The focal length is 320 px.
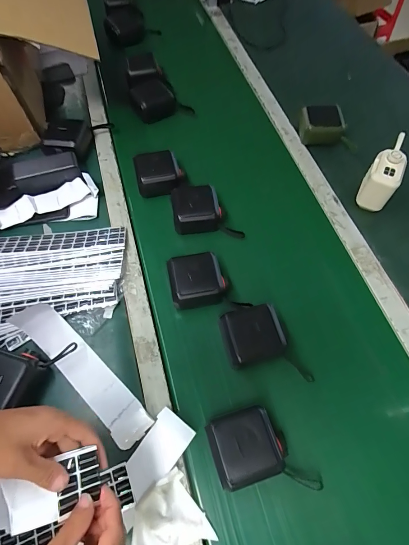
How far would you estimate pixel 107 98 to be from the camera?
0.834 meters

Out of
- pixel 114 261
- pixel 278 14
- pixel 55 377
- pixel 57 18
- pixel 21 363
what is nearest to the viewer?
pixel 21 363

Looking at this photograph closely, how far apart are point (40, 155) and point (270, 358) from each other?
0.622 m

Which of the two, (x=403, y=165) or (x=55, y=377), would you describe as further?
(x=403, y=165)

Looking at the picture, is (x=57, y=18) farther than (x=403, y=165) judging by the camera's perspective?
Yes

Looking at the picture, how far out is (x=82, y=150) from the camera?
730mm

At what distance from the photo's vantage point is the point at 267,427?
1.453 feet

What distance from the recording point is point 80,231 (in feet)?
2.112

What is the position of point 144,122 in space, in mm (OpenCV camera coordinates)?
(-157, -387, 825)

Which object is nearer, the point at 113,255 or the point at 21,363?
the point at 21,363

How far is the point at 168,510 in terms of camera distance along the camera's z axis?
42.3cm

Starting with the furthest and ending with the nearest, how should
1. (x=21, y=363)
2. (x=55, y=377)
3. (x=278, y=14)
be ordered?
(x=278, y=14)
(x=55, y=377)
(x=21, y=363)

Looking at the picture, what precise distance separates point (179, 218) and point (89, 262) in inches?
7.37

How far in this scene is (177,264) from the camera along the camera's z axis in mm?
569

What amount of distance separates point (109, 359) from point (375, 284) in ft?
1.617

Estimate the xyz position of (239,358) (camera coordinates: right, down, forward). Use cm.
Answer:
(5.4, 13.4, 49.6)

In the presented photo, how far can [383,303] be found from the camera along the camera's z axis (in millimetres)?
575

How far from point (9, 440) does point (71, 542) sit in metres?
0.108

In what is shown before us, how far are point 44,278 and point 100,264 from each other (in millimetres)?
101

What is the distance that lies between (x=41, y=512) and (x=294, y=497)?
41.6cm

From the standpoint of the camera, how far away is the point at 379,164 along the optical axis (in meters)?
0.613

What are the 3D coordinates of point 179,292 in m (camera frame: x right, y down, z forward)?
(-0.043, 0.034, 0.539)

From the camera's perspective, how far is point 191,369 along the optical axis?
1.925 ft
